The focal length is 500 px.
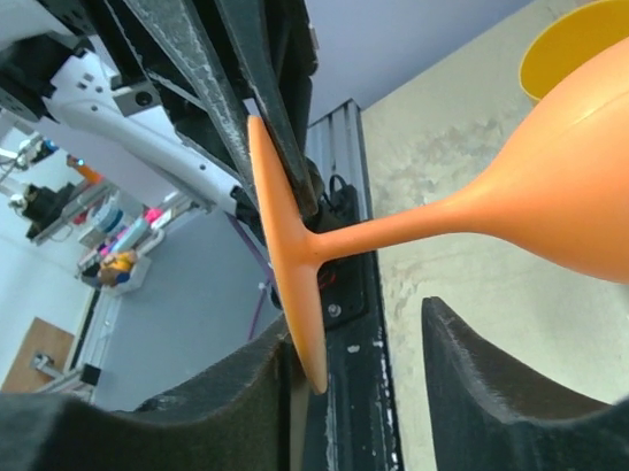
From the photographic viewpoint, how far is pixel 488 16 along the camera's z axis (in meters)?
0.658

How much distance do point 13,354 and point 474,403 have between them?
119.34 inches

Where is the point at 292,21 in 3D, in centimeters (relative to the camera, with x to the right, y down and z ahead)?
(-0.7, -7.8, 18.5)

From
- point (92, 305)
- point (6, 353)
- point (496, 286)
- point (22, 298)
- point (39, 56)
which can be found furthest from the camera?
point (92, 305)

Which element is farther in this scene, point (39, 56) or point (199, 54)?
point (39, 56)

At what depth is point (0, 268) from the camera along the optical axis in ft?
9.265

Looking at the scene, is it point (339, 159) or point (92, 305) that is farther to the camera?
point (92, 305)

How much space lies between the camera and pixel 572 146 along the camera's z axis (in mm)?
107

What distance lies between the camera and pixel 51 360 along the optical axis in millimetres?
2766

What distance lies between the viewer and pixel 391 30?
687 mm

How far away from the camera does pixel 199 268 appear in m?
0.785

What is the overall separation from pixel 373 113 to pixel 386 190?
0.557 feet

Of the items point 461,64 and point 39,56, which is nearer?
point 39,56

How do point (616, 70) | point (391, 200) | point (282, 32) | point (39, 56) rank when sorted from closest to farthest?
point (616, 70), point (282, 32), point (39, 56), point (391, 200)

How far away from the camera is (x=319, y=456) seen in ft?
1.459

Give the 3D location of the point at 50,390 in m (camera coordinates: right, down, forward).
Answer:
(-0.421, 0.249, 0.841)

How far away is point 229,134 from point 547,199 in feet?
0.272

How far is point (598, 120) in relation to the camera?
0.103m

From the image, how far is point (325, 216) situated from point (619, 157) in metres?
0.445

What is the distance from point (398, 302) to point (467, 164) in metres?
0.173

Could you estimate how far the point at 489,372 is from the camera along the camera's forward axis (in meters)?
0.083

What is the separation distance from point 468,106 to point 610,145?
1.716ft

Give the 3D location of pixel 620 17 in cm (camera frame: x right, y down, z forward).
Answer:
(18.7, -13.4, 28.9)
